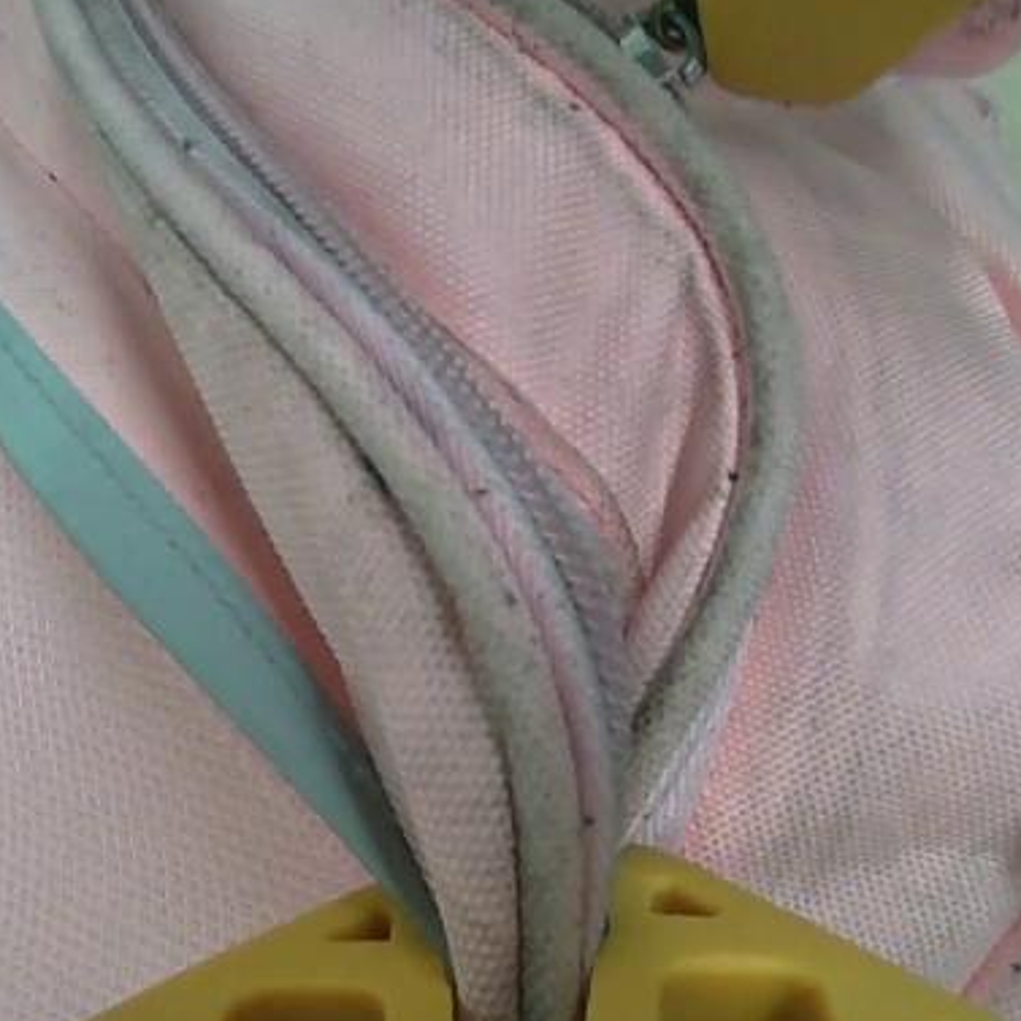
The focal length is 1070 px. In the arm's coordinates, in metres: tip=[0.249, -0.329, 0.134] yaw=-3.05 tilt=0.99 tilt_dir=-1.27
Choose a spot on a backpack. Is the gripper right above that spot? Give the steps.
Backpack: pixel (334, 431)
Going straight down, the gripper lands at: (524, 927)
Gap right in the picture ~ -0.005 m
Gap up in the picture ~ 0.032 m
Picture right, in the arm's axes = (cos(yaw), sin(yaw)) = (cos(-3.05), sin(-3.05)) = (-0.996, -0.091)
Picture up, in the arm's axes = (-sin(yaw), cos(yaw)) = (0.091, -0.996)
Move = gap right * picture right + gap up * picture up = -0.005 * (-0.996, -0.091) + 0.032 * (0.091, -0.996) = (0.008, -0.031) m
New position = tip + move = (0.249, -0.329) + (0.008, -0.031) = (0.257, -0.360) m
Distance to move = sqrt(0.008**2 + (-0.031)**2) = 0.032 m
Lined up (within 0.02 m)? 0.032 >= 0.02, so no
